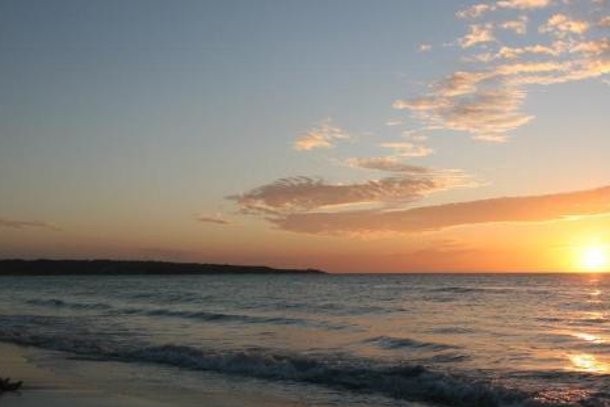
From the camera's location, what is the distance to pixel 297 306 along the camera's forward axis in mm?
49258

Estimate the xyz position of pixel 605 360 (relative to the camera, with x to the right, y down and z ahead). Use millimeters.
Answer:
(8127, 4231, 18413)

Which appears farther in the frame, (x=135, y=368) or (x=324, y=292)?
(x=324, y=292)

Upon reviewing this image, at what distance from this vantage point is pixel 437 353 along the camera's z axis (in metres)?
20.5

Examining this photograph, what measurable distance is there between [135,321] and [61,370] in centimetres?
1913

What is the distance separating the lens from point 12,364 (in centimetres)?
1827

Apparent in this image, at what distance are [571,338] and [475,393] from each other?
46.9 ft

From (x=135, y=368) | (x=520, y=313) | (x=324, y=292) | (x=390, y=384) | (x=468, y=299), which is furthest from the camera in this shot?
(x=324, y=292)

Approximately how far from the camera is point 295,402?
1288 cm

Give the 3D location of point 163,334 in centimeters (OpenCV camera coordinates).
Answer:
(-551, 521, 2835)

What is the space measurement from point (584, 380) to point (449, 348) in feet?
24.8

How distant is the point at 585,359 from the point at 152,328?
1875cm

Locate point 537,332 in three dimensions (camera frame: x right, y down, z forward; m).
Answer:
(9.36, 5.21, 27.80)

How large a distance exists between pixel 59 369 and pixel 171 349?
157 inches

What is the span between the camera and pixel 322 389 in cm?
1469

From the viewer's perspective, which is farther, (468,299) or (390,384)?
(468,299)

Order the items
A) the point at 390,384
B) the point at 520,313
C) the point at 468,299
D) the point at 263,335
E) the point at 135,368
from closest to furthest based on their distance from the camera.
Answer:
the point at 390,384
the point at 135,368
the point at 263,335
the point at 520,313
the point at 468,299

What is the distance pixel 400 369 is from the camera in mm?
15932

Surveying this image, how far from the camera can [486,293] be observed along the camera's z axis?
7231 centimetres

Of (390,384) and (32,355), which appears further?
(32,355)

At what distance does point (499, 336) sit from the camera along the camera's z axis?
85.5 ft

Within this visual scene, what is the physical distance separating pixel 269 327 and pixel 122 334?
6.32 metres

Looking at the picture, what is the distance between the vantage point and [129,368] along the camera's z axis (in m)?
18.0
